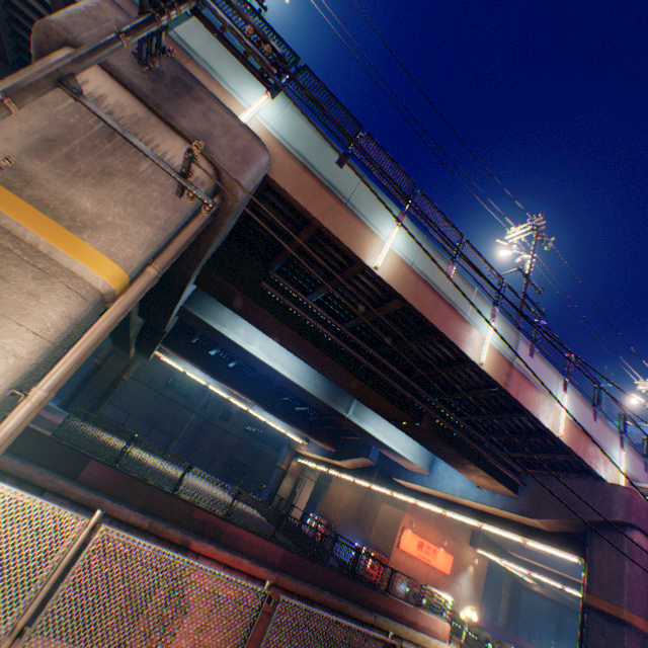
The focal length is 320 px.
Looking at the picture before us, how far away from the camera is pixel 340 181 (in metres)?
9.28

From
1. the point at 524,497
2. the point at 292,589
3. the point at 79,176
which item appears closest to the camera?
the point at 79,176

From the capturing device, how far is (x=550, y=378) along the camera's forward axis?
1295cm

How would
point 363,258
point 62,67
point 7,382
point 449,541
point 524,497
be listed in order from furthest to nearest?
1. point 449,541
2. point 524,497
3. point 363,258
4. point 7,382
5. point 62,67

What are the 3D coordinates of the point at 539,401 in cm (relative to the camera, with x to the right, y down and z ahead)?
(816, 294, 1229)

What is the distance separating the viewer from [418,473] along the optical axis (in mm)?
21109

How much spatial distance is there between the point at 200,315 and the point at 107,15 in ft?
35.5

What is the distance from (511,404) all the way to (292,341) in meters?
8.95

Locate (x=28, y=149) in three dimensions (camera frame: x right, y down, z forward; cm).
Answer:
(-462, -274, 507)

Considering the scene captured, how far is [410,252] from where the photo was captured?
1020 centimetres

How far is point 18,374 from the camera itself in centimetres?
465

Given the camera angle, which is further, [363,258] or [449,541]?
[449,541]

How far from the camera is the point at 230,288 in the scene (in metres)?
11.0

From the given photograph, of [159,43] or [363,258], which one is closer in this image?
[159,43]

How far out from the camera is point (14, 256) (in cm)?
478

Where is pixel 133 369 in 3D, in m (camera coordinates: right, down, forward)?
(-18.73, 4.42, 31.80)

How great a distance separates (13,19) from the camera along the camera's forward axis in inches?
314

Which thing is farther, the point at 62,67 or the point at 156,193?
the point at 156,193

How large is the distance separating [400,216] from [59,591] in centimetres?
1056

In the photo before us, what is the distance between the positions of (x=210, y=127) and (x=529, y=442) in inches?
666

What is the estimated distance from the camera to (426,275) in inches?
408

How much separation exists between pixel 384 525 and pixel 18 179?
107 ft

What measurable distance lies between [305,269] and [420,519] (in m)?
27.8
